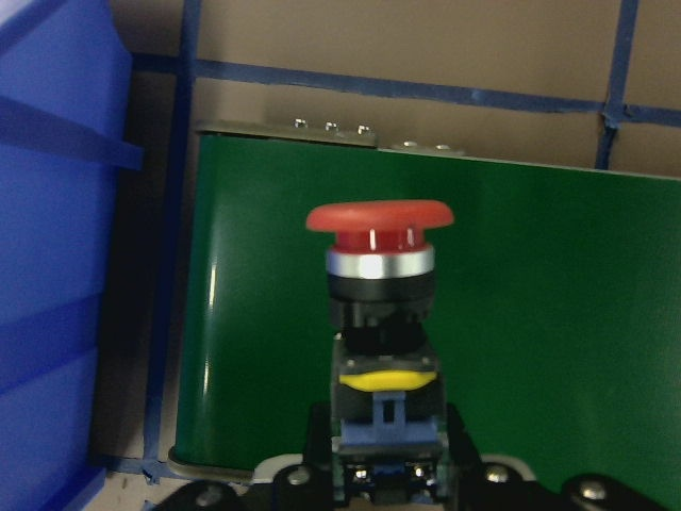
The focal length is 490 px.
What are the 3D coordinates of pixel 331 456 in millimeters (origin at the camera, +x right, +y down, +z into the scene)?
(-3, 51, 126)

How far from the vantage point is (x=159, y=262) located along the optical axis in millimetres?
287

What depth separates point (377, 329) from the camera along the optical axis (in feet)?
0.423

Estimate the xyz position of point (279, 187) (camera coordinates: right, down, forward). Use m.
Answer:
(-0.028, -0.030, 0.214)

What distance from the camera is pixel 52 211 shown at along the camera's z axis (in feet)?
0.689

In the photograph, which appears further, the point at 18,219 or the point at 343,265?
the point at 18,219

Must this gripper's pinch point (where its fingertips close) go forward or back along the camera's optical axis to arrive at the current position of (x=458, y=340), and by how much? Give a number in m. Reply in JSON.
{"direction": "forward", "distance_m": 0.059}

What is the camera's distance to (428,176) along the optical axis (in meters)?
0.214

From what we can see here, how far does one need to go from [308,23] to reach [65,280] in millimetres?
187

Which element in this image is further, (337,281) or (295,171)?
(295,171)

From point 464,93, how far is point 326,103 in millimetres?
79

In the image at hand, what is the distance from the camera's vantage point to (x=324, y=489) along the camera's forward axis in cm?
11.0

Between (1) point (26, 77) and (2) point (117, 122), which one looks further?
(2) point (117, 122)

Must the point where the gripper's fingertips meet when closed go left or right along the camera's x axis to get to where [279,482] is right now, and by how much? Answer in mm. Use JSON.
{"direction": "left", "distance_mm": 27}

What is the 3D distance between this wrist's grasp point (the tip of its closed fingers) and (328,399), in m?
0.062

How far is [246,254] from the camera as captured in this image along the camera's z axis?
0.708 feet

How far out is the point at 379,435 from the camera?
126mm

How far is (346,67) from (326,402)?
0.198 metres

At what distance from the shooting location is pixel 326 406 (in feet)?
0.510

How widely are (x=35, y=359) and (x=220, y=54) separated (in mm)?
185

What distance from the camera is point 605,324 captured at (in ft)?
0.720

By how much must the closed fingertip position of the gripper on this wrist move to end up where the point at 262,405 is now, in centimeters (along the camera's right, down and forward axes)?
(-4.8, 0.8, 5.9)

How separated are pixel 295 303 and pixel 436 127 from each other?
13.8 cm

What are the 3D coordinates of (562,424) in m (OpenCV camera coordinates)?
(0.098, 0.075, 0.222)

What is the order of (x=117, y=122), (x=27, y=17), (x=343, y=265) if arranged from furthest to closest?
1. (x=117, y=122)
2. (x=27, y=17)
3. (x=343, y=265)

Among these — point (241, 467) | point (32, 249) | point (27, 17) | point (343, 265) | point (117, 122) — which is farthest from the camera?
point (117, 122)

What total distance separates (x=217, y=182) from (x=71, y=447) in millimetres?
173
